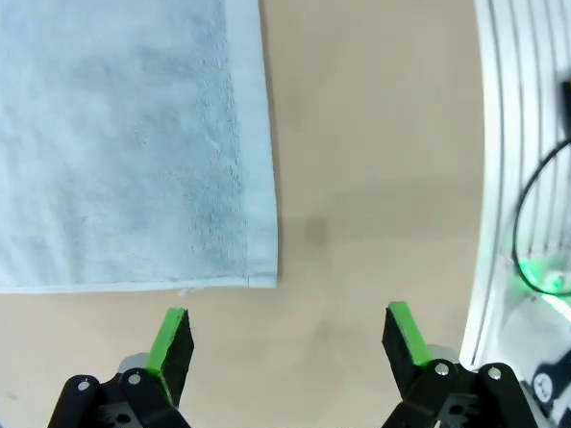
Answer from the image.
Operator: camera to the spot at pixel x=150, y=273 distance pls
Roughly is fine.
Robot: 224 mm
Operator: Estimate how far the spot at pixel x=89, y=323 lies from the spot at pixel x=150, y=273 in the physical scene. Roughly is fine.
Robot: 83 mm
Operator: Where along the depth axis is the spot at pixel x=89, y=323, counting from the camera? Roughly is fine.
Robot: 241 mm
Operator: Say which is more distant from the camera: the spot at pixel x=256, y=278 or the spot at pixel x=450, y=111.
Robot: the spot at pixel x=256, y=278
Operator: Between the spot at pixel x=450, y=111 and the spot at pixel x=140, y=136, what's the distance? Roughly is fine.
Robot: 187 mm
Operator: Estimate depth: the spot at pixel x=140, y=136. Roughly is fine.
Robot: 193 mm
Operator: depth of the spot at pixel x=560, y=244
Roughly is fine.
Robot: 370 mm
